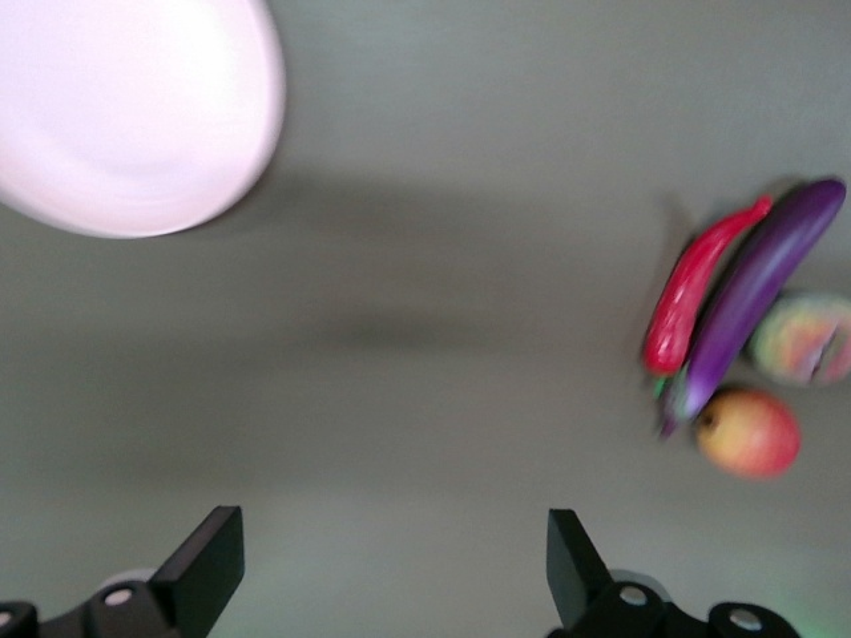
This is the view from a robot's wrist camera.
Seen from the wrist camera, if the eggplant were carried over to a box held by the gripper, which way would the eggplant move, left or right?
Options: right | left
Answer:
left
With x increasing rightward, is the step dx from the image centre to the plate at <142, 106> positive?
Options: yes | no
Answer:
no
